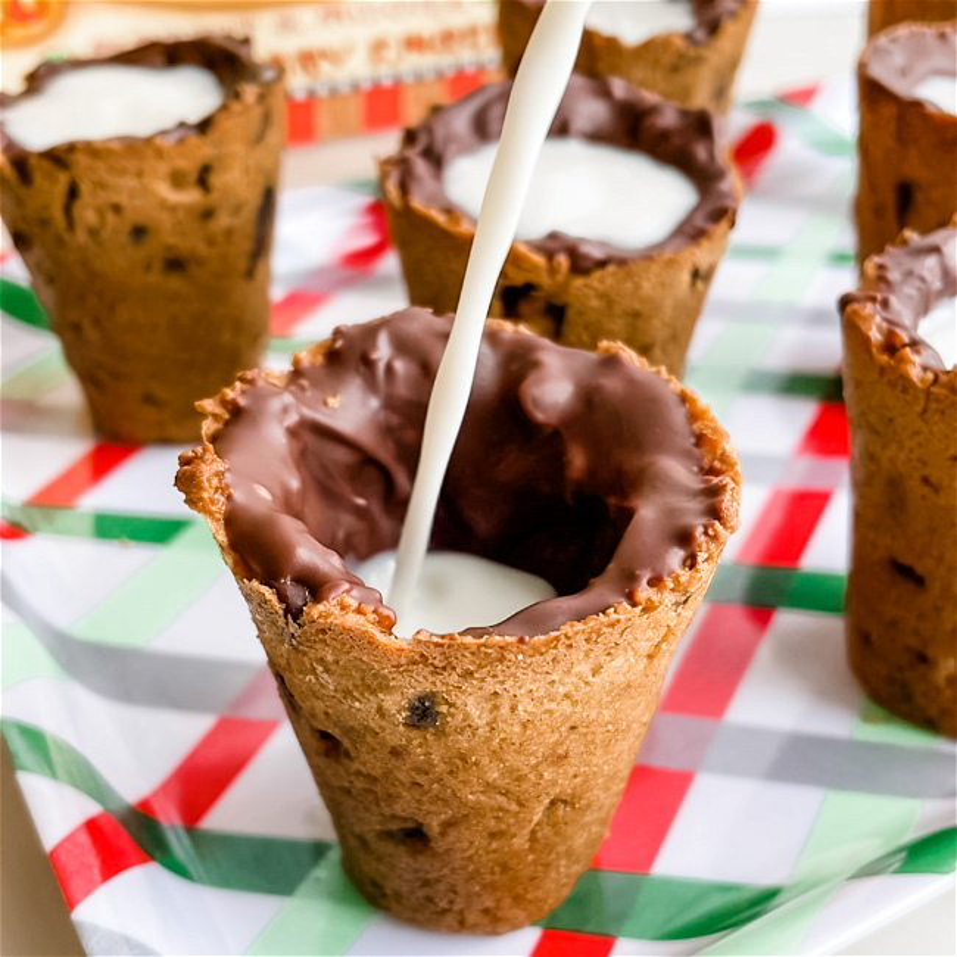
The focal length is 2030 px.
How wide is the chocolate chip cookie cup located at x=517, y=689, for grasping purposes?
Approximately 4.8 cm
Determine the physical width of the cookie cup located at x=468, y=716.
Approximately 6.1 cm
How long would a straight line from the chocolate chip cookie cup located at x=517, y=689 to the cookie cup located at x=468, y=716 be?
Approximately 0.6 cm
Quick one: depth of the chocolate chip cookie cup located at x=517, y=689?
Approximately 19.5 cm
